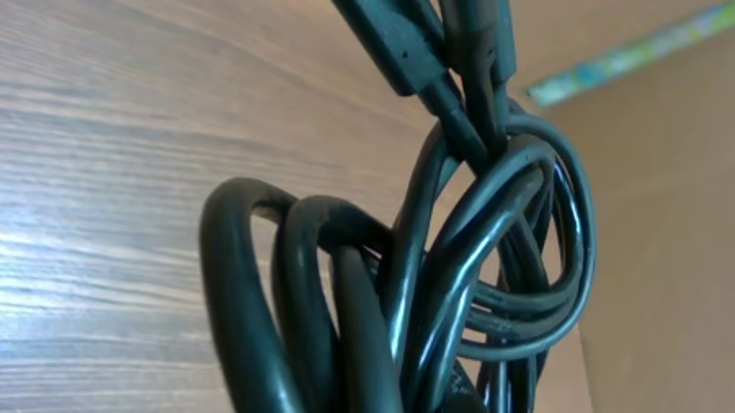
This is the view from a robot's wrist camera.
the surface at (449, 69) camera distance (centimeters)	10
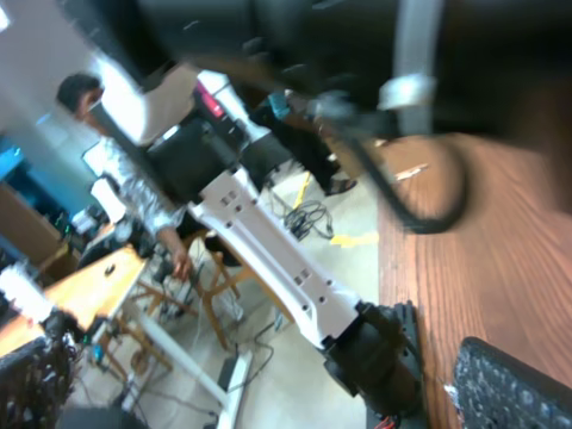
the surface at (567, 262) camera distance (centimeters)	50
